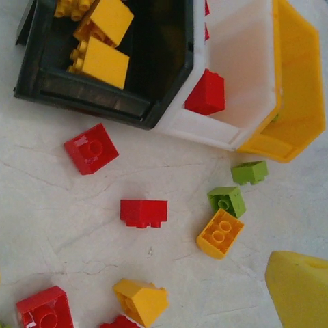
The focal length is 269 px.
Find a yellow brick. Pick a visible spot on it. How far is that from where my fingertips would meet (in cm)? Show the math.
Where the fingertips would meet: at (131, 266), depth ≈ 9.3 cm
Yellow brick: at (141, 300), depth ≈ 21.8 cm
Forward = object depth - fingertip depth = 21.8 - 9.3 = 12.5 cm
Right of the fingertips ≈ 0.9 cm
Down from the fingertips ≈ 7.6 cm
Total distance = √(forward² + right² + down²) = √(12.5² + 0.9² + 7.6²) = 14.7 cm
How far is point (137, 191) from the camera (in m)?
0.265
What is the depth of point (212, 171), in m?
0.330
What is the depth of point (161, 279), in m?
0.270
